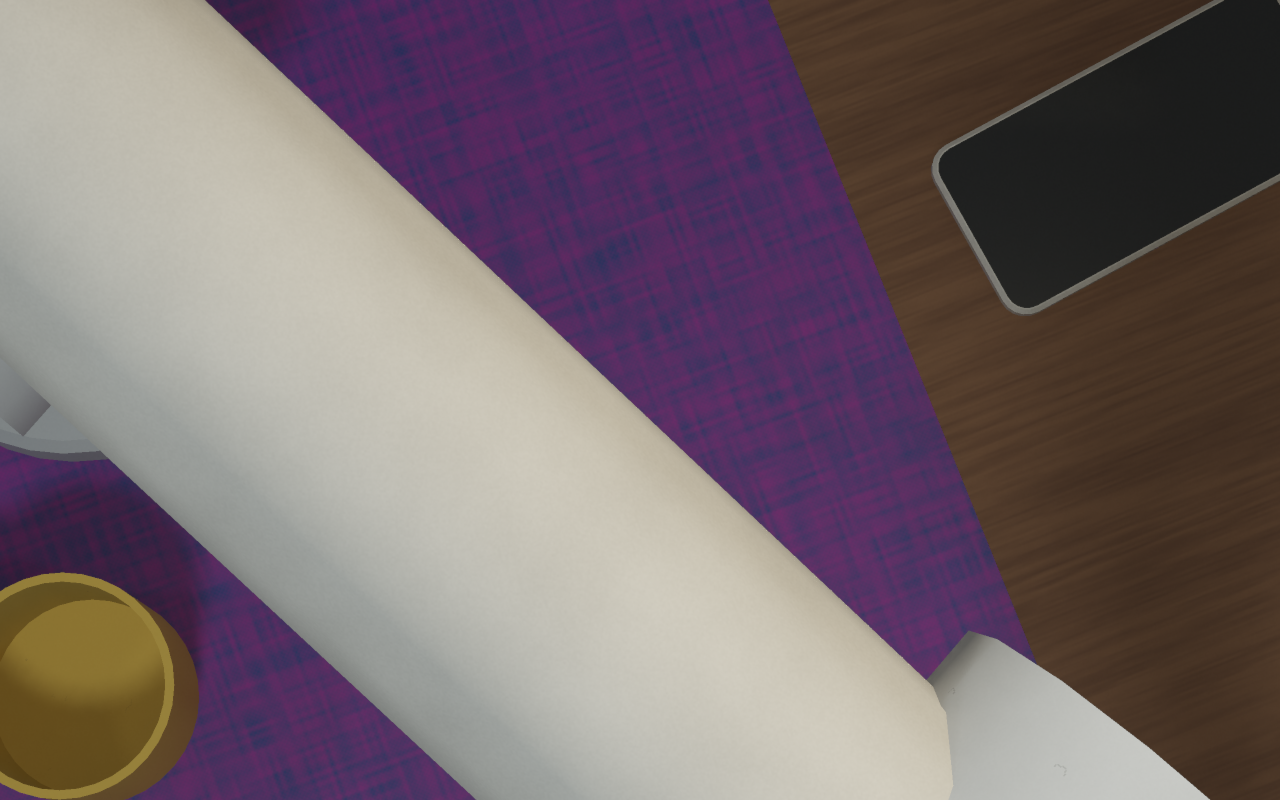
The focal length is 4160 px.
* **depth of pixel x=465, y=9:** 4.9ft
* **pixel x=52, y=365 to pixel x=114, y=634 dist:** 2.2ft
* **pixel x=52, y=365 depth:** 2.6ft
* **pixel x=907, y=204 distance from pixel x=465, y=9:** 0.6ft
